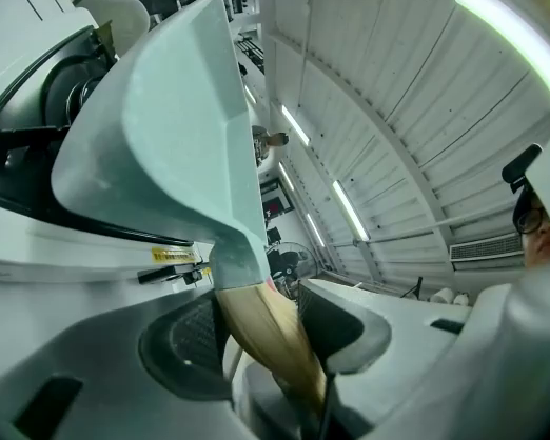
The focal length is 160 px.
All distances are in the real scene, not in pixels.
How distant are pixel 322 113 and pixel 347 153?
2.905ft

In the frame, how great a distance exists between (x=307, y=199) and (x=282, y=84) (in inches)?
123.65

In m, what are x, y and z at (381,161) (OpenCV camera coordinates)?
(1.524, -0.796, 1.954)

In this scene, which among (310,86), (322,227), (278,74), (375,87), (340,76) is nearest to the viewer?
(375,87)

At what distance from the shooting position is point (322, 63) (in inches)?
71.32

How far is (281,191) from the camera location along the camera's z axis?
447.5 centimetres

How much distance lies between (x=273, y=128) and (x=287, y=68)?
1.665 m

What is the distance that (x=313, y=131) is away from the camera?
3.163 m

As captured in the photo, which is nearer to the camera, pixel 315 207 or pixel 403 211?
pixel 403 211

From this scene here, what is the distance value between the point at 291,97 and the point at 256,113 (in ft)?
4.402

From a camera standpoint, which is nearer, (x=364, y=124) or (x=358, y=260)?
(x=364, y=124)

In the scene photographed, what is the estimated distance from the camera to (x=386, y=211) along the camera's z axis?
2.299 m

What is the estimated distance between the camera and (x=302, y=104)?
2.912 m

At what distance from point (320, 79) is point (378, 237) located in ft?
9.691

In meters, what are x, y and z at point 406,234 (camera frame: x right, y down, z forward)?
(1.962, 0.242, 2.049)

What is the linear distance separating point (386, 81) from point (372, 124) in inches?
21.65

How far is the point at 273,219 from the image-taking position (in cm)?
451.2

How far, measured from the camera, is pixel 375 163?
2.089 meters

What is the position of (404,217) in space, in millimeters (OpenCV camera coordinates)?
(1863, -8, 1985)

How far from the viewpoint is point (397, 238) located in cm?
225.3

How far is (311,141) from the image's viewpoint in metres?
3.457

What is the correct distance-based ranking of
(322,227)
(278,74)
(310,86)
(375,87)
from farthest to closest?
(322,227) → (278,74) → (310,86) → (375,87)

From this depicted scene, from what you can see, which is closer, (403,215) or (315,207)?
(403,215)
